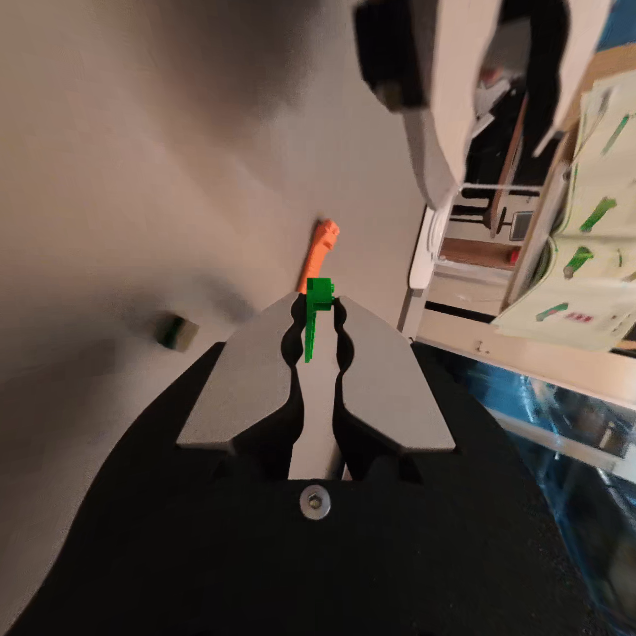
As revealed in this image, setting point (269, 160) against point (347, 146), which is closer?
point (269, 160)

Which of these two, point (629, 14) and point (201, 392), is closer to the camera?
point (201, 392)

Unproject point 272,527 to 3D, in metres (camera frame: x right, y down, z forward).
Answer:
(-0.008, 0.036, 0.046)

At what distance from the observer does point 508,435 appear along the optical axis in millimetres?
3557

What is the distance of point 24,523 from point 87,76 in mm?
168

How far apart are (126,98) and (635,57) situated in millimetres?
2176

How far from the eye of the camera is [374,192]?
0.276 m

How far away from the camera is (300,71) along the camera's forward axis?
159mm

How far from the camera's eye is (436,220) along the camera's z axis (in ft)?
1.558

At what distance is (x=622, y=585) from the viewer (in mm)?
2835

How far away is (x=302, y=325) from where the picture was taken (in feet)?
0.396

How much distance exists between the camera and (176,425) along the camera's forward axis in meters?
0.067

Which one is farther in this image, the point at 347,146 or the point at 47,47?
the point at 347,146

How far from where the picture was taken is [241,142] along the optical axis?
0.140 m

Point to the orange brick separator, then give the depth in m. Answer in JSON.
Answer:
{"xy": [318, 253], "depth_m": 0.211}

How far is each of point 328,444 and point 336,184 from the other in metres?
0.316

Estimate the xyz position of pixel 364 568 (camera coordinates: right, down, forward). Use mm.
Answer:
(7, 39, 42)

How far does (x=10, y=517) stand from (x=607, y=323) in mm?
675
